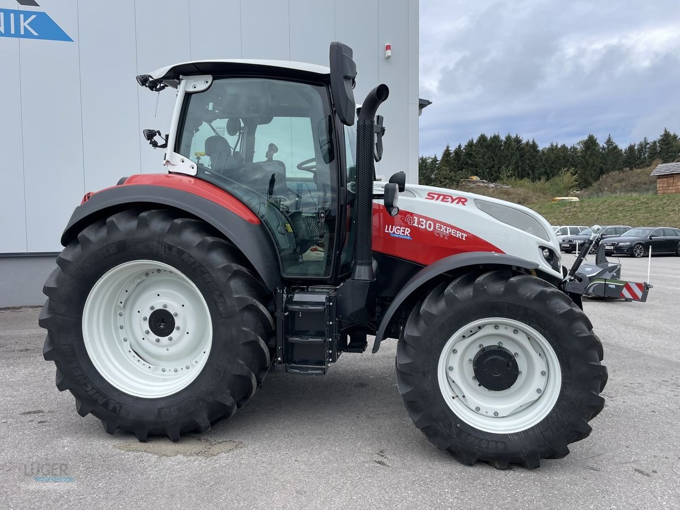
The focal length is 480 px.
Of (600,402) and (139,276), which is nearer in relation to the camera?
(600,402)

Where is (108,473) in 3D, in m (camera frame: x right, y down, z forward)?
(-1.32, 1.24, 2.71)

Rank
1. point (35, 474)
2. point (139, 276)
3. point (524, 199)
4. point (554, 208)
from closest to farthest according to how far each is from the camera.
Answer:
point (35, 474) < point (139, 276) < point (554, 208) < point (524, 199)

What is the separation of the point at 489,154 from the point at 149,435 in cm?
7447

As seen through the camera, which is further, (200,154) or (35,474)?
(200,154)

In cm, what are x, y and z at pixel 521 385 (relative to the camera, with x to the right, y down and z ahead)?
(113, 81, 296)

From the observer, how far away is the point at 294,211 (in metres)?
3.32

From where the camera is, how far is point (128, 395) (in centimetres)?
315

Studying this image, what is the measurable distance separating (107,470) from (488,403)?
229cm

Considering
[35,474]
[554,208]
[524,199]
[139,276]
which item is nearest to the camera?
[35,474]

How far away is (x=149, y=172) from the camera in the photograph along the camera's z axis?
823 centimetres

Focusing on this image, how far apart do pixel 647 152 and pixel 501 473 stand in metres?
85.4

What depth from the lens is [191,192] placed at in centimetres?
317

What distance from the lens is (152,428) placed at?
10.1 feet

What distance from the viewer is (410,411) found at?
2902 millimetres

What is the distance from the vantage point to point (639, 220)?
3136 cm

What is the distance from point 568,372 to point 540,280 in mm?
552

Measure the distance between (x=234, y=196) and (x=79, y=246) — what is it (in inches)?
42.2

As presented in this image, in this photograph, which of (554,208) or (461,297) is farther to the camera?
(554,208)

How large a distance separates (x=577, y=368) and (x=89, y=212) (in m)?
3.22

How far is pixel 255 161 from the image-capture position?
3.36 meters

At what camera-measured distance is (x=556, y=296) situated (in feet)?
9.13

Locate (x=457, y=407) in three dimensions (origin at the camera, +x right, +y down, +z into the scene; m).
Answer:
(0.72, 0.94, 2.93)
